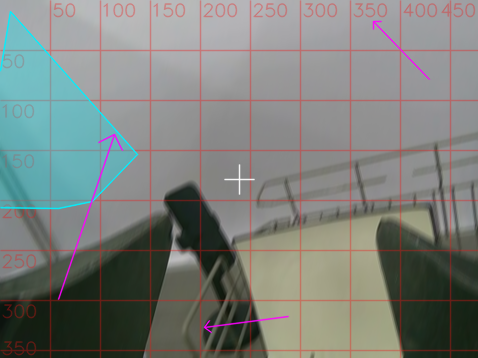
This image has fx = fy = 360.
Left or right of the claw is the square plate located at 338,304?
right
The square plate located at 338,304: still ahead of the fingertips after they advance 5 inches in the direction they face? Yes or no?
No.
